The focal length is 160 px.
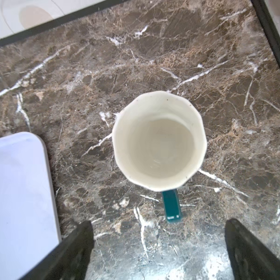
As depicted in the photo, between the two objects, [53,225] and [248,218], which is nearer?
[248,218]

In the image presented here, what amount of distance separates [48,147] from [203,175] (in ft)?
0.84

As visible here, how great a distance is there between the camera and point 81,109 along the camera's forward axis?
0.912 ft

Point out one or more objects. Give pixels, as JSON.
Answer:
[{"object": "upright teal mug", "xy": [159, 140]}]

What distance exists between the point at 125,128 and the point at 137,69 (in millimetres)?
156

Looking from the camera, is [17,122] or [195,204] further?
[17,122]

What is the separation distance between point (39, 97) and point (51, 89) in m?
0.02

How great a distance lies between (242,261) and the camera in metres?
0.07

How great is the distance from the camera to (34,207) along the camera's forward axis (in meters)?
0.27

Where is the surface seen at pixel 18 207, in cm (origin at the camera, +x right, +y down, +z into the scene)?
(-18.8, 9.9, 27.6)

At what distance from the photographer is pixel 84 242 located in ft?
0.29

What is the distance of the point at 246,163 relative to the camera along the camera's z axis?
0.727 ft

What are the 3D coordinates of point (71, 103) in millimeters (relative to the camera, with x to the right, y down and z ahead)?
(-112, -58, 282)

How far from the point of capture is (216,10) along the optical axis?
0.25 m

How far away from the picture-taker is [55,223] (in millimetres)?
261

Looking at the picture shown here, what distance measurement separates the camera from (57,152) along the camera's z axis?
0.911 ft

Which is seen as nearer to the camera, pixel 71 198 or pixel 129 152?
pixel 129 152

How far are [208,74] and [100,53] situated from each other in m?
0.19
